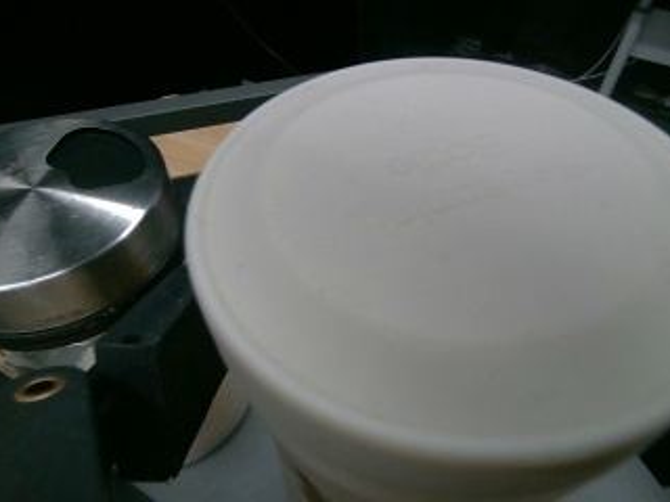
From the camera, how far is point (11, 145)? Roughly is fine. -> ~6 in
At what distance from the camera does point (49, 302) appear? Roughly is fine. -> ~4 in
Compute the depth of point (105, 385) in camera coordinates. Roughly is fine. -> ~3 in
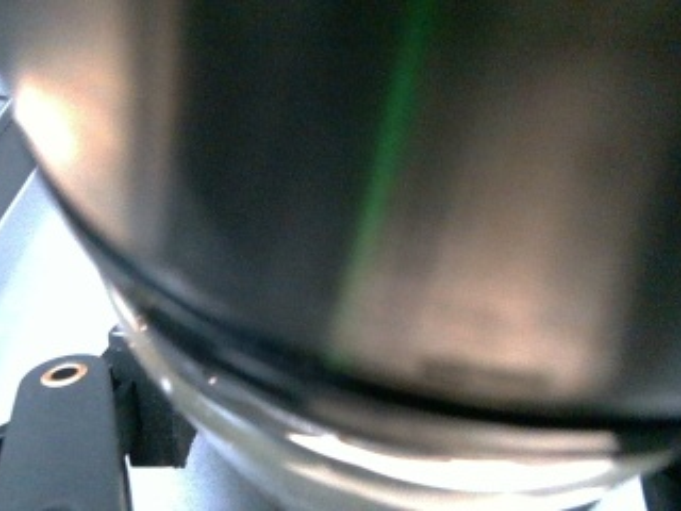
From the camera, how far is point (81, 326)? Roughly is fine. -> ~8 in
At what distance from the camera does point (96, 297) appear? Roughly is fine. -> ~8 in
Compute the depth of point (184, 486) in camera coordinates. Roughly is fine. -> ~7 in
